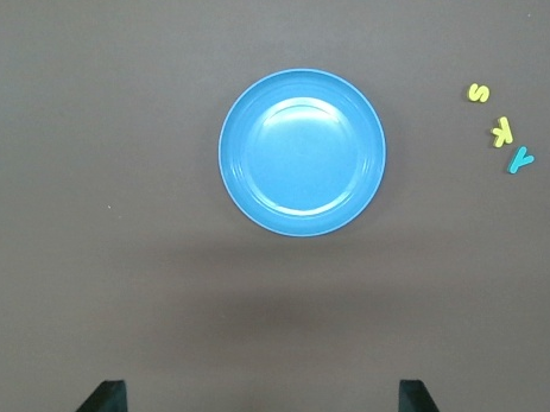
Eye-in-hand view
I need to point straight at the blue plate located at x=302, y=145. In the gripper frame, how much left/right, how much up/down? right: 2.0 cm, up: 11.3 cm
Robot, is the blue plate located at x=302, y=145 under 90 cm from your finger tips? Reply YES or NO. YES
